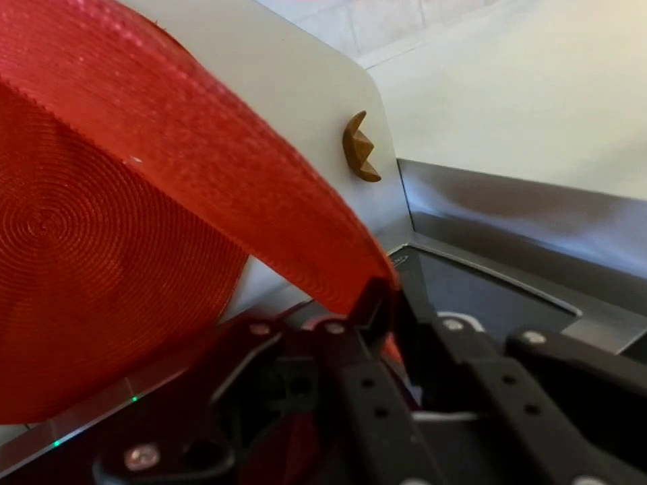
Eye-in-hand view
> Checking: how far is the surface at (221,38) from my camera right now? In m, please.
Approx. 0.432 m.
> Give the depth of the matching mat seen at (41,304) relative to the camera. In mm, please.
Approx. 399 mm.
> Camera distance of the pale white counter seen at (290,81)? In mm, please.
Approx. 476 mm.
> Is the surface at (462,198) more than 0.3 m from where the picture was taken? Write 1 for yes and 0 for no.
1
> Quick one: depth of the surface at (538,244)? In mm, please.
Approx. 447 mm.
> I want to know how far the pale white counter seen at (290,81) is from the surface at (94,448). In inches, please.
Approx. 14.2 in.
